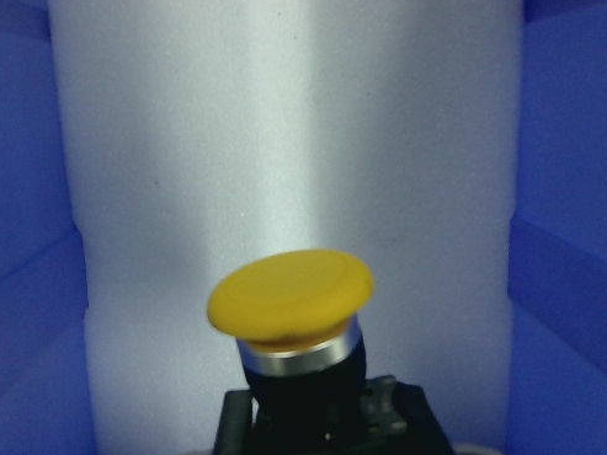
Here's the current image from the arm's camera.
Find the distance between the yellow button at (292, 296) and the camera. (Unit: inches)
5.4in or so.

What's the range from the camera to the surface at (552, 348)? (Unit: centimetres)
It's roughly 20.9cm from the lens.

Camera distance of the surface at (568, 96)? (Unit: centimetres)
Roughly 18.7cm.

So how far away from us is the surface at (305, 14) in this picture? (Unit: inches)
7.8in from the camera.

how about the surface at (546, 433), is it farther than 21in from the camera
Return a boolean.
False

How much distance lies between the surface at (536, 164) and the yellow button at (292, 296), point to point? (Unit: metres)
Roughly 0.117m.

